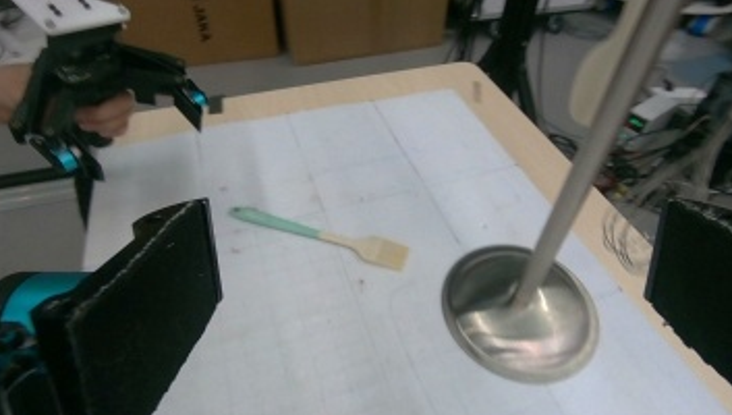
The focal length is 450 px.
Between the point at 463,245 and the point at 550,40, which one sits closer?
the point at 463,245

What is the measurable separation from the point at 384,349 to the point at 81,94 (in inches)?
13.31

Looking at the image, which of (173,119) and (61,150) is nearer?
(61,150)

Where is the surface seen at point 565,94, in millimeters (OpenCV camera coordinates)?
(855, -485, 1883)

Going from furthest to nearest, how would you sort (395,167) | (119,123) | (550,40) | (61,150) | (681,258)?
(550,40), (395,167), (119,123), (61,150), (681,258)

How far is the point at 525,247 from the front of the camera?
476 mm

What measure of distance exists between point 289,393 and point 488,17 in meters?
2.08

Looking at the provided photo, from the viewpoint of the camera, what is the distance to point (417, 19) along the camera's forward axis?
200.7 cm

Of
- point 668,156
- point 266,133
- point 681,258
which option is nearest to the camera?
point 681,258

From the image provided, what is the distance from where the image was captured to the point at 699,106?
1.43 meters

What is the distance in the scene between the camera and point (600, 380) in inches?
14.87

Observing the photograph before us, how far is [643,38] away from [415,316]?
0.29 meters

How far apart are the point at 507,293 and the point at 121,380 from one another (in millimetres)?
409

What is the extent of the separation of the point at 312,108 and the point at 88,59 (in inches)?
13.36

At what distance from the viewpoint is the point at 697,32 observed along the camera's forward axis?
2.31 m

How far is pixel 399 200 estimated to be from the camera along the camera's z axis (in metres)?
0.53

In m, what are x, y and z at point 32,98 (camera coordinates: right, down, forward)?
(-0.259, -0.085, 0.357)

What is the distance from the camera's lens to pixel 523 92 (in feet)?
4.90

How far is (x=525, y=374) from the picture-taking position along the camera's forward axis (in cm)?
37.7

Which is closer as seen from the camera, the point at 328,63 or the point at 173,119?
the point at 173,119

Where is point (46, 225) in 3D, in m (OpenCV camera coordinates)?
(-0.897, 0.049, 1.300)

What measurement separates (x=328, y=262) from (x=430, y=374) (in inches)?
5.91

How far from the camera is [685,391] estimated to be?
14.62 inches
